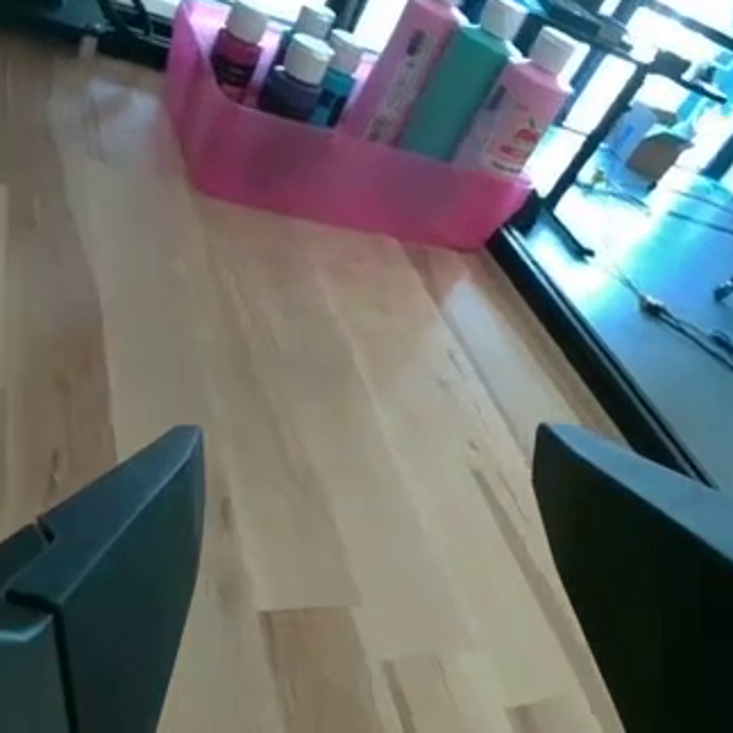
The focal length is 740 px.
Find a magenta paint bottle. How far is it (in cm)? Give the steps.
Position in the image: (529, 94)
Opposite edges: (493, 91), (550, 124)
Size in pixels = sqrt((550 - 493)**2 + (124 - 91)**2) = 66 px
Physical size ~ 4.6 cm
Distance = focal length * physical size / size in pixels = 740 * 4.6 / 66 = 51.6 cm
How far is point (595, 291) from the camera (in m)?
2.776
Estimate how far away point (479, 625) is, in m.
0.298
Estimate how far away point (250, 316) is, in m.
0.393
